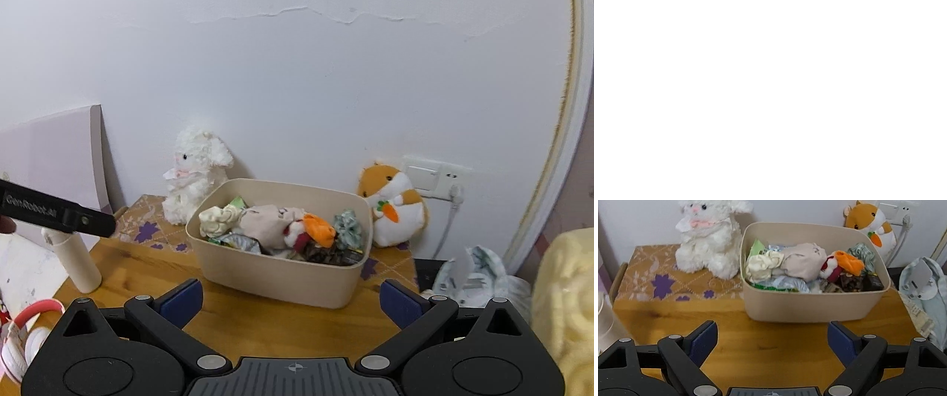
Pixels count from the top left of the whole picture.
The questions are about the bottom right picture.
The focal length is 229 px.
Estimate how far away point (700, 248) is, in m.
0.49
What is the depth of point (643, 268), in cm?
48.0
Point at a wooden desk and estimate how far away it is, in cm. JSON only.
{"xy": [773, 345], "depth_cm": 41.7}
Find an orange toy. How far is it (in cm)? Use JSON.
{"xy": [850, 259], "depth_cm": 43.4}
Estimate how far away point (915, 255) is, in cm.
71.0
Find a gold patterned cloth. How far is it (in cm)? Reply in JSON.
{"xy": [657, 271], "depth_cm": 48.4}
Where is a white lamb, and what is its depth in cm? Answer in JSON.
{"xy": [709, 229], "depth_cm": 45.6}
